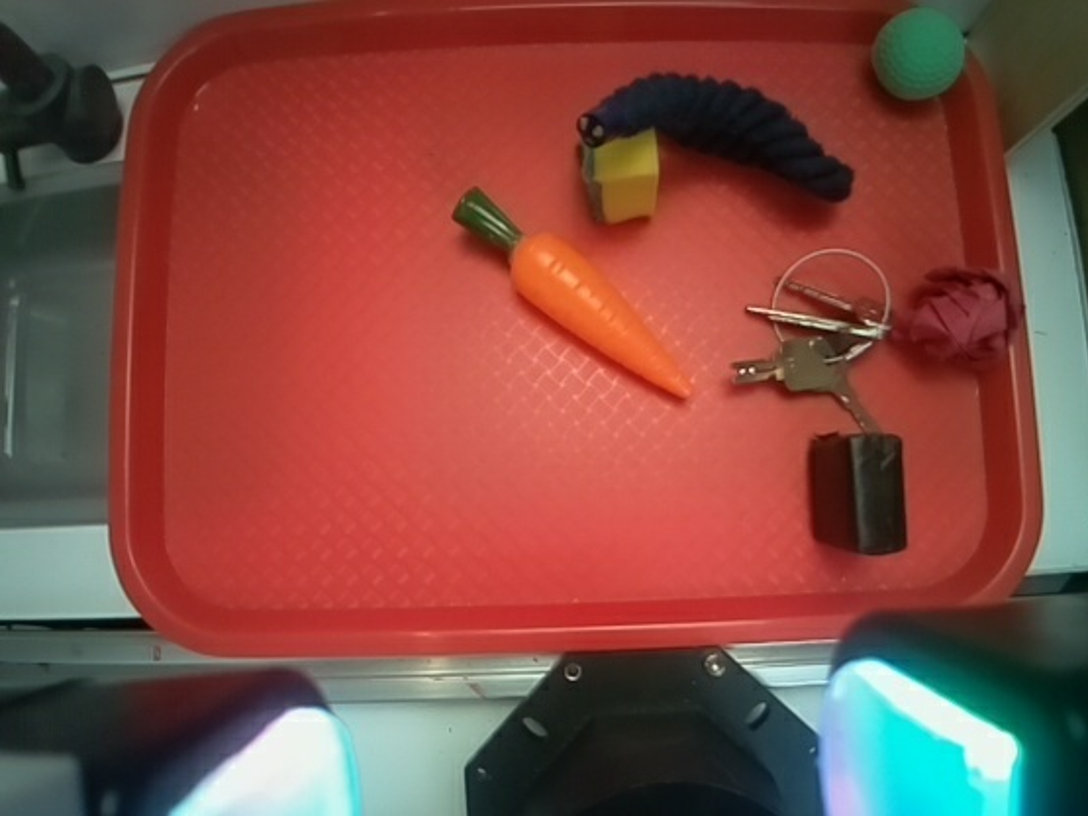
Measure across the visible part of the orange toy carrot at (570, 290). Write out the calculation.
Real size ≈ 12.6 cm
Edges: (459, 202), (689, 386)
Size in pixels = √((689 - 459)² + (386 - 202)²) = 295 px
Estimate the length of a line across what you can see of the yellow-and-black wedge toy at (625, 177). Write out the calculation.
Real size ≈ 3.2 cm
Edges: (585, 185), (660, 171)
Size in pixels = √((660 - 585)² + (185 - 171)²) = 76 px
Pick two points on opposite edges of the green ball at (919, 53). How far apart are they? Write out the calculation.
Real size ≈ 4.2 cm
Edges: (871, 53), (965, 53)
Size in pixels = 965 - 871 = 94 px
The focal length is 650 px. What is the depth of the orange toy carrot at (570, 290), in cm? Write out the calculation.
Depth = focal length · real size / size in pixels = 650 · 12.6 / 295 = 27.8 cm
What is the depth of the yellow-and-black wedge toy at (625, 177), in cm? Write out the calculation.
Depth = focal length · real size / size in pixels = 650 · 3.2 / 76 = 27.4 cm
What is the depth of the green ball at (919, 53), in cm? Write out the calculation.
Depth = focal length · real size / size in pixels = 650 · 4.2 / 94 = 29.0 cm
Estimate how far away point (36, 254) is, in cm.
28.8
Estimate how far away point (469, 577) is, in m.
0.282
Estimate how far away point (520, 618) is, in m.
0.273
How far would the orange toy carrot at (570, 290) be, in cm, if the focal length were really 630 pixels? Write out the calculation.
Depth = focal length · real size / size in pixels = 630 · 12.6 / 295 = 26.9 cm
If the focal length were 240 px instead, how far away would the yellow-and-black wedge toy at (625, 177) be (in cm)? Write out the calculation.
Depth = focal length · real size / size in pixels = 240 · 3.2 / 76 = 10.1 cm
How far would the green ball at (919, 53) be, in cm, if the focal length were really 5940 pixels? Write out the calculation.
Depth = focal length · real size / size in pixels = 5940 · 4.2 / 94 = 265.4 cm
